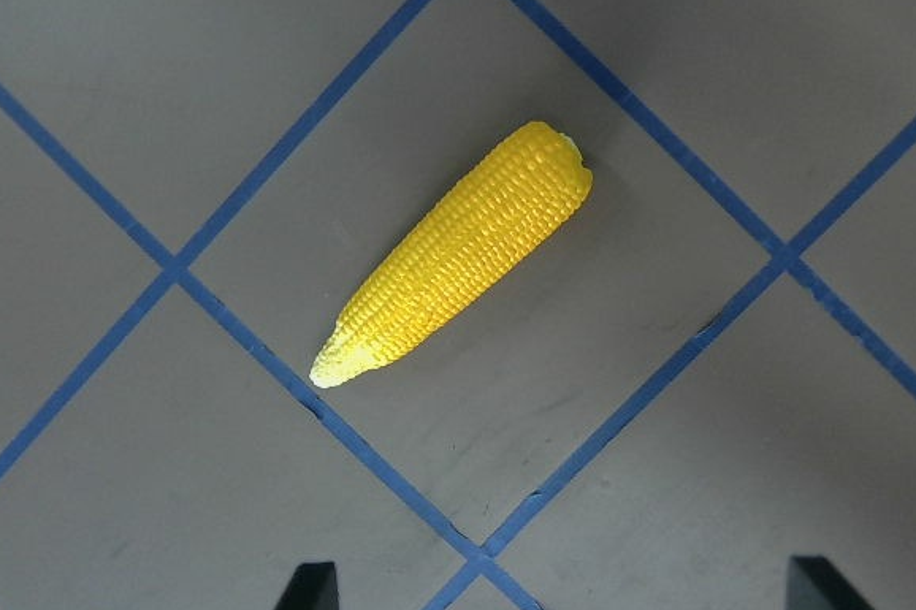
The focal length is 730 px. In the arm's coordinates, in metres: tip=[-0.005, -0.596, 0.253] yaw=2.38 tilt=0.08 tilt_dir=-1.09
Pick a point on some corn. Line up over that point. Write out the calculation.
Corn: pixel (531, 183)
Where the gripper would land: (556, 380)
Error right in the image ≈ -0.012 m
Error up in the image ≈ 0.105 m
Image right, in the arm's axes = (cos(yaw), sin(yaw)) = (cos(2.38), sin(2.38)) = (-0.724, 0.690)
Image up, in the arm's axes = (-sin(yaw), cos(yaw)) = (-0.690, -0.724)
Move = error right × image right + error up × image up = -0.012 × (-0.724, 0.690) + 0.105 × (-0.690, -0.724) = (-0.064, -0.084) m
Goal = tip + move = (-0.005, -0.596) + (-0.064, -0.084) = (-0.069, -0.680) m
Distance to move = √((-0.064)² + (-0.084)²) = 0.106 m
Lined up before moving (within 0.02 m)? 0.106 ≥ 0.02, so no
